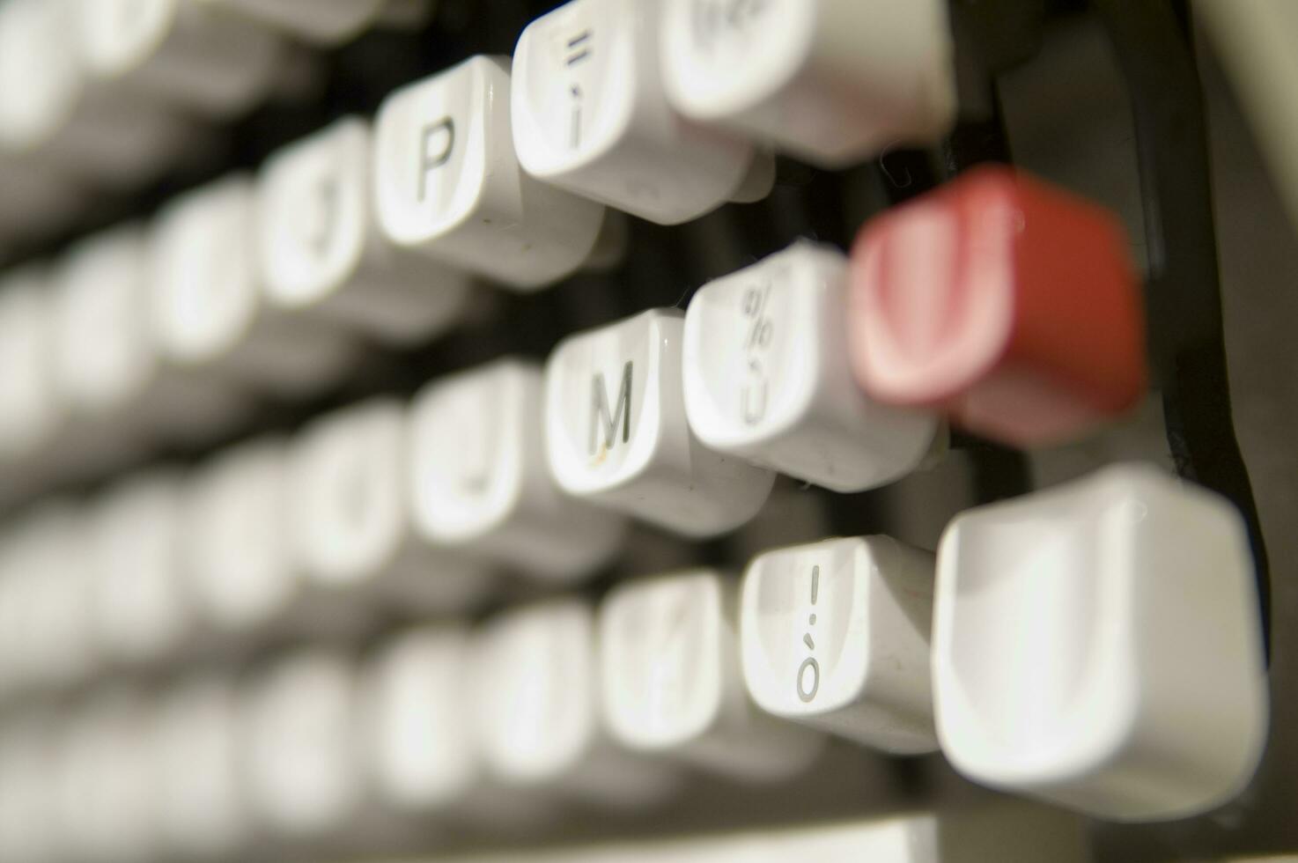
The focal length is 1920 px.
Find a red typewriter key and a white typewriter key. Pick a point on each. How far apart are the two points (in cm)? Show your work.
Red typewriter key: at (999, 309), depth: about 10.0 cm
White typewriter key: at (1102, 646), depth: about 9.9 cm
Offset across the image: about 1.8 cm
Depth offset = 10.0 - 9.9 = 0.1 cm
Distance = sqrt(offset across the image^2 + depth offset^2) = sqrt(1.8^2 + 0.1^2) = 1.8 cm
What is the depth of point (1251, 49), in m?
0.109
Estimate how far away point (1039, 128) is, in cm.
14.9
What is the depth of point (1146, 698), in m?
0.098
